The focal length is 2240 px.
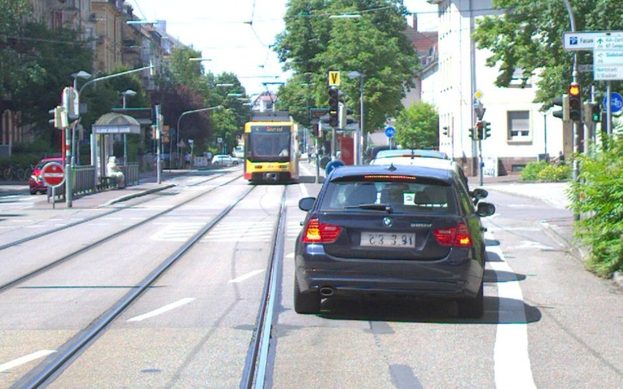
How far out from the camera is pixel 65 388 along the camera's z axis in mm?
14548

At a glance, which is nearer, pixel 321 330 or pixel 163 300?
pixel 321 330

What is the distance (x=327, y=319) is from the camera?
2015cm

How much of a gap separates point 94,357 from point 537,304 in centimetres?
755

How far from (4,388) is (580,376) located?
399 cm

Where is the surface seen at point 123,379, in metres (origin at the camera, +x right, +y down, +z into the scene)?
(-1.26, 1.23, 15.06)

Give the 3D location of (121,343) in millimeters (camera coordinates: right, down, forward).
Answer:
(-1517, 1186, 17958)

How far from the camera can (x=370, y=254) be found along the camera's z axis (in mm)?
20087

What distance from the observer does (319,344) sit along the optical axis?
17799 mm

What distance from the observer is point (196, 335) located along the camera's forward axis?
61.4ft

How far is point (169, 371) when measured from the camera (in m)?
15.6

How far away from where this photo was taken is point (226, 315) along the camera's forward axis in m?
20.8

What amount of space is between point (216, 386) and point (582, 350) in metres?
4.25

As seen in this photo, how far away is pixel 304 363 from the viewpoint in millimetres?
16130

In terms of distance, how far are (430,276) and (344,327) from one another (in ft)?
3.29

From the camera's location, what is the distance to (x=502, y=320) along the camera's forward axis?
2068 cm

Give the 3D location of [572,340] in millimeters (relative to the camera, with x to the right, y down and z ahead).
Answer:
(2164, 1206, 18552)

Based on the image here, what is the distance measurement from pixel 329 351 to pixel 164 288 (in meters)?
8.17

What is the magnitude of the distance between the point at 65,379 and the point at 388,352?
287cm
